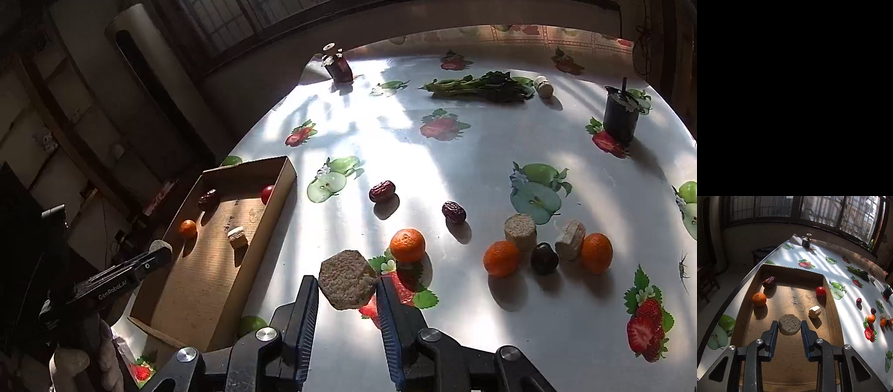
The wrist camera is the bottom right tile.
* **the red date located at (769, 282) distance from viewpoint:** 23.7 cm
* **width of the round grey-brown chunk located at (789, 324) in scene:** 2.7 cm
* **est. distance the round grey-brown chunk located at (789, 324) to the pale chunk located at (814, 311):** 10.9 cm
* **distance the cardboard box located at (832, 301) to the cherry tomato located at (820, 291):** 4.5 cm
